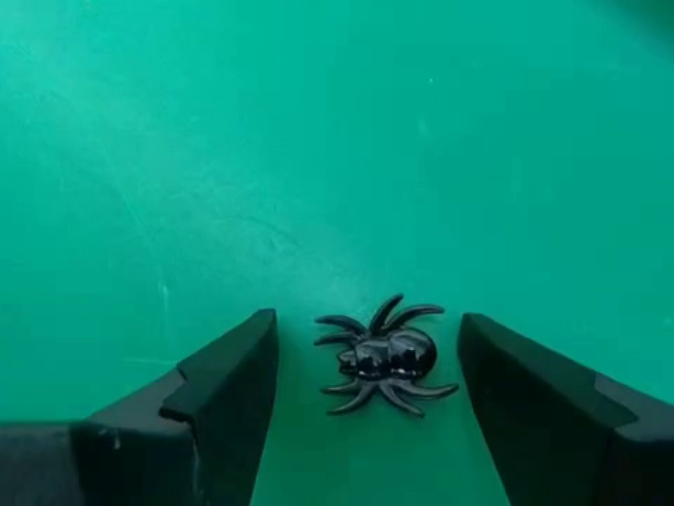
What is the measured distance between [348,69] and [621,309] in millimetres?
96

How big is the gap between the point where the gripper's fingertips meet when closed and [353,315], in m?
0.007

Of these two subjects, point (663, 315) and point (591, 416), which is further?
point (663, 315)

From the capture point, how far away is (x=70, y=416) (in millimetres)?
110

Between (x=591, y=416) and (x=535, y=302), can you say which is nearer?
(x=591, y=416)

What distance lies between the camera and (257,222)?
11.9 cm

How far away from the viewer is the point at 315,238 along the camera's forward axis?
4.64 inches

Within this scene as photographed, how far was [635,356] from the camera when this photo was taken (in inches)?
4.32

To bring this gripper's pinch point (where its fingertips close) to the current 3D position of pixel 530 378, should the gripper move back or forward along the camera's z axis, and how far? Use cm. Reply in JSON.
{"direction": "back", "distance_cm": 3.4}

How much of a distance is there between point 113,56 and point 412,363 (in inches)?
4.73

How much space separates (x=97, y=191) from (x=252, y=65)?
0.183ft

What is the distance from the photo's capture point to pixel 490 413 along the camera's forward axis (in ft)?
0.296

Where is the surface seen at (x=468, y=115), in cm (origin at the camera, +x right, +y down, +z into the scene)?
(3.6, -3.8, 12.6)

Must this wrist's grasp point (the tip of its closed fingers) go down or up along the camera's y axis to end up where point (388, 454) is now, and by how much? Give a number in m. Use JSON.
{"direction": "down", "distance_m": 0.028}

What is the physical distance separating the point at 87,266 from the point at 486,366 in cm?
10.0

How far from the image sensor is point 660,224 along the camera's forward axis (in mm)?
117

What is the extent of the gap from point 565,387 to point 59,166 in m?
0.132

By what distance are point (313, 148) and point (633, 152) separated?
8.6cm

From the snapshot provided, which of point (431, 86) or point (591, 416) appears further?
point (431, 86)

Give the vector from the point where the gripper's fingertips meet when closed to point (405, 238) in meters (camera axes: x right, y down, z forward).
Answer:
(0.009, -0.023, 0.008)

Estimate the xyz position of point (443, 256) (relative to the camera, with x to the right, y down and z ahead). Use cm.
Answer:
(2.7, 0.1, 11.6)

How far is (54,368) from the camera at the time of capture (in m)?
0.112

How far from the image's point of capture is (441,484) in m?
0.104

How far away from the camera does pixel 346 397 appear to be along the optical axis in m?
0.109

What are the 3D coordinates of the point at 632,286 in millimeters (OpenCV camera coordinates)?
(74, 8, 114)
